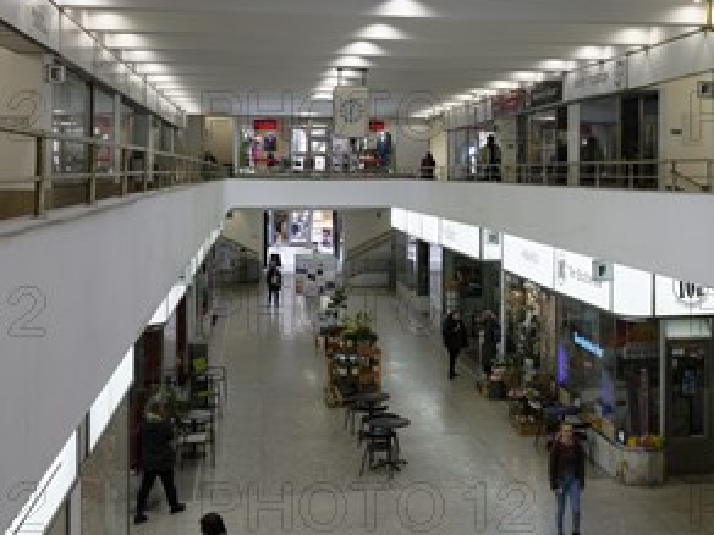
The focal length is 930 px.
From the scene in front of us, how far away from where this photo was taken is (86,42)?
575 inches

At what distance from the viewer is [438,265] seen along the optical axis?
27341mm

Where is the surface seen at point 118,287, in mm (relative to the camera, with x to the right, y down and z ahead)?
(-1514, 112, 6136)

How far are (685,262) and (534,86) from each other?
1514 centimetres

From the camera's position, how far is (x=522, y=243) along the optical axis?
55.9 ft

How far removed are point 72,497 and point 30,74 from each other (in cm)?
636

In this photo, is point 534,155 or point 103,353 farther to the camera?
point 534,155

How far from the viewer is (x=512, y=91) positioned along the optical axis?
2585 cm

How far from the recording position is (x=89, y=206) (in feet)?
18.7

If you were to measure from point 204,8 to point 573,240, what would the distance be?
19.0 ft

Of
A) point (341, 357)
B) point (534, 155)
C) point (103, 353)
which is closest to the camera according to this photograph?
point (103, 353)

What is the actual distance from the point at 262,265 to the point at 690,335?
29.4 metres

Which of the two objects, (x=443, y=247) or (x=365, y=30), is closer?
(x=365, y=30)

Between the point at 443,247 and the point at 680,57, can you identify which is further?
the point at 443,247

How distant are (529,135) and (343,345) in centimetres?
950

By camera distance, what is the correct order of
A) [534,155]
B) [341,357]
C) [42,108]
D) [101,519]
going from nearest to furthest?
[101,519] → [42,108] → [341,357] → [534,155]

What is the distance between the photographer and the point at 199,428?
1414 cm

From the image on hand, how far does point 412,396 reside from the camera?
1849cm

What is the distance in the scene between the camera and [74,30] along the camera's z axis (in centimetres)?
1356

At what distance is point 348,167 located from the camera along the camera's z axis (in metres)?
31.9

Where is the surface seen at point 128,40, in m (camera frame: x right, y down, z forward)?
(-4.09, -4.11, 16.79)

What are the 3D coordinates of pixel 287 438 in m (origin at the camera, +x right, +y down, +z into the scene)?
(-1.09, 2.74, 15.49)

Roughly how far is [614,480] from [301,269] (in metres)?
23.5
